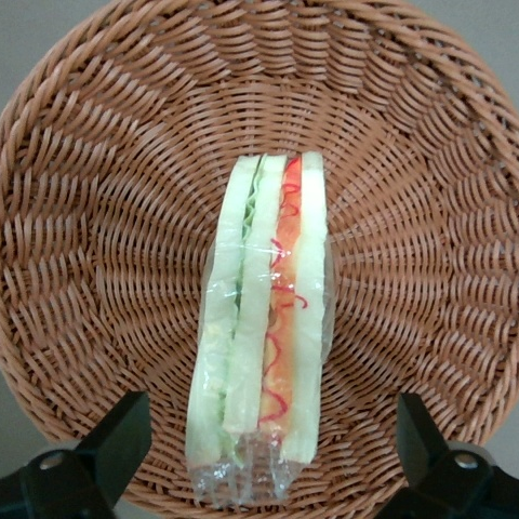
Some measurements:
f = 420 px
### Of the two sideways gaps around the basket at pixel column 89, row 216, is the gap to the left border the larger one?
No.

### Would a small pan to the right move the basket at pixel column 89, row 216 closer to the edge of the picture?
Yes.

